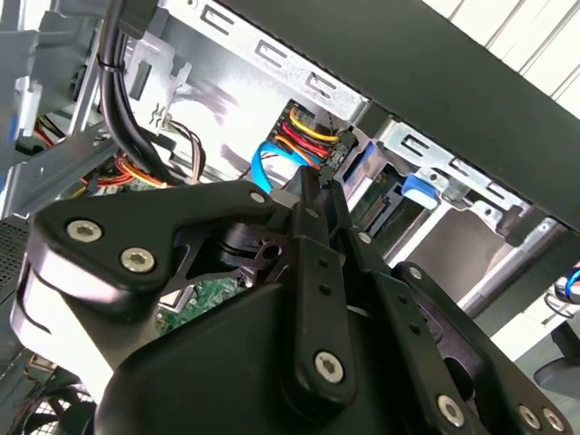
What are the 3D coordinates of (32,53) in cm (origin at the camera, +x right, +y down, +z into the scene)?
(-9.6, -6.1, 13.3)

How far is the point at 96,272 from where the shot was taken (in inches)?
2.55

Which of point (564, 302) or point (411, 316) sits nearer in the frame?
point (411, 316)

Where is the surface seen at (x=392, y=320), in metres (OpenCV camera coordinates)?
(0.025, 0.025, 0.086)

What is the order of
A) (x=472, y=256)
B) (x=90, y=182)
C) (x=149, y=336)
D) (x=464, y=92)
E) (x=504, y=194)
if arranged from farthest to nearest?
(x=90, y=182)
(x=472, y=256)
(x=504, y=194)
(x=464, y=92)
(x=149, y=336)

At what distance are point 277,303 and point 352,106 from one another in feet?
0.294

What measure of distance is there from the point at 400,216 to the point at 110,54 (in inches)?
6.15

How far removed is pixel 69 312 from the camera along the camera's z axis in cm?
6.7

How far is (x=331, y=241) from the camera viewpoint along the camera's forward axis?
13.0 cm

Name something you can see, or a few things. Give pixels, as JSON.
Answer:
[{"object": "wired plug", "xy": [337, 146]}]

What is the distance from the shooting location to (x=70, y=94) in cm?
28.4

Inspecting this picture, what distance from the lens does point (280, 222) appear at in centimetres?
11.7

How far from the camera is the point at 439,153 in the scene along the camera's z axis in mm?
150

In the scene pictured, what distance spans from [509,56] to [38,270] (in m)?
0.351

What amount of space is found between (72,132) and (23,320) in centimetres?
15.4

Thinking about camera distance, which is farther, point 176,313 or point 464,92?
point 176,313

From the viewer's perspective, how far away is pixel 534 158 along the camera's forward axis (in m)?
0.146

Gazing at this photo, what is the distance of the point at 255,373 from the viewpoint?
6.5cm
